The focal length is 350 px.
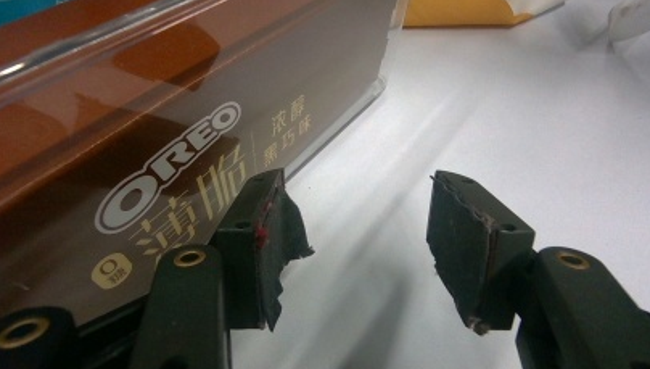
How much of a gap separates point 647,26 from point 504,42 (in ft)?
0.231

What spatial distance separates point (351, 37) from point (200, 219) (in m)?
0.080

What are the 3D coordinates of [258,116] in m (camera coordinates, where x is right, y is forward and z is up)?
(-0.019, 0.100, 0.019)

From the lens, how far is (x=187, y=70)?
2.84 inches

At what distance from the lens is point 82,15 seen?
84 millimetres

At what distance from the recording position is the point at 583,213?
5.46 inches

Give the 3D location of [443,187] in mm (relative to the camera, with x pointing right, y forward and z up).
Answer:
(29, 85, -1)

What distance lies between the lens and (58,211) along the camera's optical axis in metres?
0.063

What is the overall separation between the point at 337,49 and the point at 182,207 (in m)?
0.071

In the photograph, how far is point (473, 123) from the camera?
165 millimetres

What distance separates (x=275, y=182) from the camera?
0.089 m

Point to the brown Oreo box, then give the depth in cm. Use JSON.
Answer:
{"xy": [148, 139], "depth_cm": 7.2}

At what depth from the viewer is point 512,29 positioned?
217 mm

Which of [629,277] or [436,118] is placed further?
[436,118]

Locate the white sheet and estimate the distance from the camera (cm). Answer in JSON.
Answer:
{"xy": [486, 99], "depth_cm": 17.7}

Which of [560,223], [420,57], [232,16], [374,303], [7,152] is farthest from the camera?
[420,57]

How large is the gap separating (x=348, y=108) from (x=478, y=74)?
8.6 centimetres

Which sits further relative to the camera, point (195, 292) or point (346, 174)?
point (346, 174)

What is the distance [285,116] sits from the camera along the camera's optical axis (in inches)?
4.41
